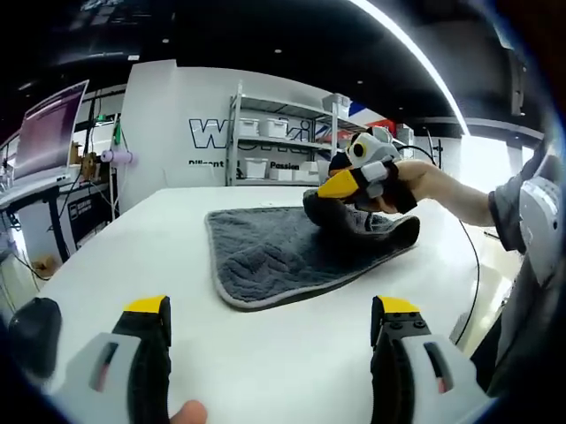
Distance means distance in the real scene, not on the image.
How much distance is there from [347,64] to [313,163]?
84.73 inches

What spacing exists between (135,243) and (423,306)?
0.45m

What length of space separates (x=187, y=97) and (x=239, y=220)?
9.917 feet

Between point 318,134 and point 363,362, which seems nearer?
point 363,362

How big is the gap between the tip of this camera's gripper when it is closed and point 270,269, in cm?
9.0

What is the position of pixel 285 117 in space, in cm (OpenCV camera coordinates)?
(10.9, -183.4, 323.1)

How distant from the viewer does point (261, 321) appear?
5.80 inches

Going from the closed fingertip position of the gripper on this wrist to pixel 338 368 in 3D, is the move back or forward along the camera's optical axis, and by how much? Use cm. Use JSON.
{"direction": "back", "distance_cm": 2.8}

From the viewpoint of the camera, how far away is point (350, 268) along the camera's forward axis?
0.23 m

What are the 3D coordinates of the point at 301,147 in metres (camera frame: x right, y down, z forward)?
(0.414, -1.267, 3.410)

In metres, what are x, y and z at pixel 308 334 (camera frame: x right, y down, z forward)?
(0.024, 0.102, 0.134)

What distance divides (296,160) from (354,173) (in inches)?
138.42

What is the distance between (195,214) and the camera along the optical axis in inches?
19.03

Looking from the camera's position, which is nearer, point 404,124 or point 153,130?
point 153,130

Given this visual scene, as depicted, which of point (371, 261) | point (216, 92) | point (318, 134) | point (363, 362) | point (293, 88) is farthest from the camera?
point (318, 134)

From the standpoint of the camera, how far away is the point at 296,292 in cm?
17.8

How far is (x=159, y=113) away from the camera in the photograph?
2124 mm

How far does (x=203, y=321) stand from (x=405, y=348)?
156mm

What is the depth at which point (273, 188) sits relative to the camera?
45.32 inches

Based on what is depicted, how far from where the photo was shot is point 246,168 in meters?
2.65

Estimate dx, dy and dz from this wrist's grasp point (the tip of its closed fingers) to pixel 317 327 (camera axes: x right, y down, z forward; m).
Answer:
(0.036, 0.050, 0.018)

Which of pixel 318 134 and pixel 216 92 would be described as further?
pixel 318 134

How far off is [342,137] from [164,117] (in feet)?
11.86

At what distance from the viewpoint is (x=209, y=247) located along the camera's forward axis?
29.1cm

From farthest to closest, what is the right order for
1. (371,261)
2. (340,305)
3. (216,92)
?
(216,92) → (371,261) → (340,305)

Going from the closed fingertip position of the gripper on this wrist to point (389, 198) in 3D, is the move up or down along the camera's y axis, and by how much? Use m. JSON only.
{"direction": "up", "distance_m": 0.075}

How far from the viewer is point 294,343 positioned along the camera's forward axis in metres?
0.12
